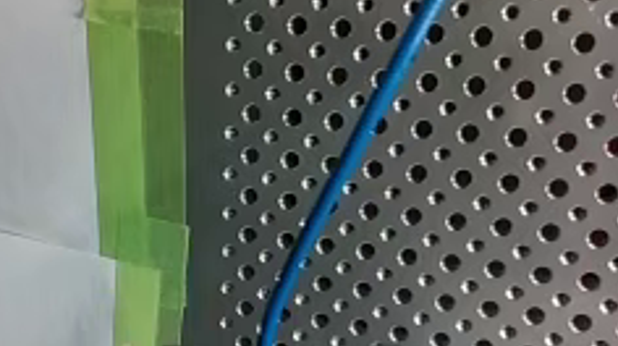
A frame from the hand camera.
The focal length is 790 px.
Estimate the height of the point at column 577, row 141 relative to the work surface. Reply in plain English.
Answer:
It's 0 mm up.
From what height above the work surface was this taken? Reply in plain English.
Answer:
It's 358 mm up.
